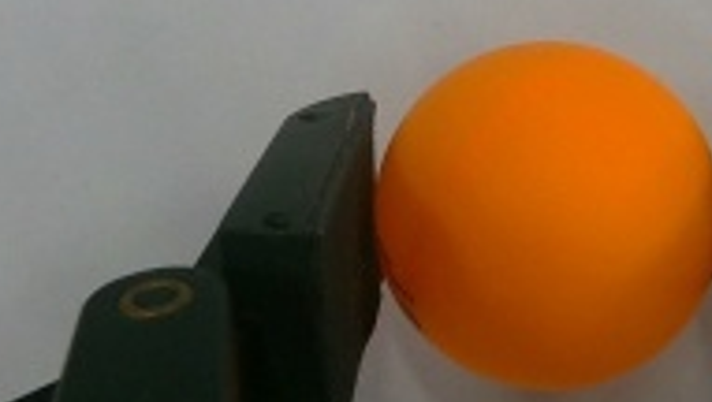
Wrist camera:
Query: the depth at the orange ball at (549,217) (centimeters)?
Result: 8.0 cm or so.
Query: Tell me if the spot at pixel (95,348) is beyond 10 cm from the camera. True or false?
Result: False.
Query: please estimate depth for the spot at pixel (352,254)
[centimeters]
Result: It's 8.8 cm away.
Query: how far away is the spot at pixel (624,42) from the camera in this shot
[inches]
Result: About 4.6 in.
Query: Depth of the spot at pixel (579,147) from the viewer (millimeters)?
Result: The depth is 82 mm.
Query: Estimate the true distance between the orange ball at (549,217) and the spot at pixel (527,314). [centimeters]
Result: Around 1.0 cm, point to point.
